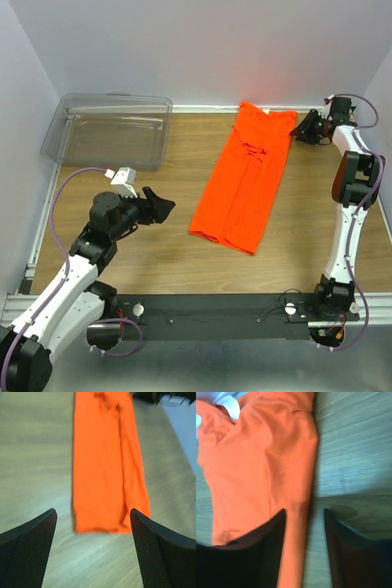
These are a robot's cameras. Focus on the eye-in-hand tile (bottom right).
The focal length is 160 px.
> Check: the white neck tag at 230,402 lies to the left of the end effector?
Yes.
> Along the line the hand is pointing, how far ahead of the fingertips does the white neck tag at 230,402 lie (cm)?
The white neck tag at 230,402: 13.3 centimetres.
